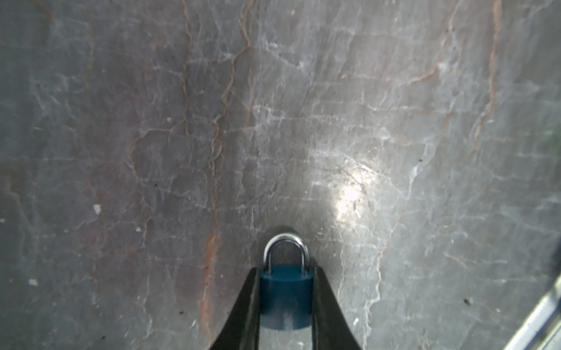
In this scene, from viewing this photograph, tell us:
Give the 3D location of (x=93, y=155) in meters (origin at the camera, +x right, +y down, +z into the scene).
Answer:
(-0.087, -0.006, 0.089)

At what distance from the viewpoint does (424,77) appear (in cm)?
8.3

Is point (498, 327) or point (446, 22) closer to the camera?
point (446, 22)

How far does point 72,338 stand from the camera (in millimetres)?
104

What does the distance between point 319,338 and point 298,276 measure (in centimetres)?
2.2

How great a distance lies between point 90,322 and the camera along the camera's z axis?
4.02 inches

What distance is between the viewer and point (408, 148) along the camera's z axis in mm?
88

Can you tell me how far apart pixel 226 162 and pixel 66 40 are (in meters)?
0.08

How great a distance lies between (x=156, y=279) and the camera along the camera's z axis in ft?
0.32

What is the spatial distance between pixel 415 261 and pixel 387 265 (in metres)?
0.01

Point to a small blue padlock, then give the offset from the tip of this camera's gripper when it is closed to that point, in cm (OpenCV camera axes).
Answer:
(285, 299), offset (0.1, 0.2, -0.9)

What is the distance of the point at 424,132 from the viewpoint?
87 millimetres

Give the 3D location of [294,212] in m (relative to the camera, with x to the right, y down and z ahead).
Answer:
(0.005, 0.019, 0.093)

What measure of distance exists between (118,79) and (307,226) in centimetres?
10.3

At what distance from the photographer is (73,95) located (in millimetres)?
85

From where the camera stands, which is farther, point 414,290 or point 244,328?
point 414,290

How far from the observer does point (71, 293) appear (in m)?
0.10
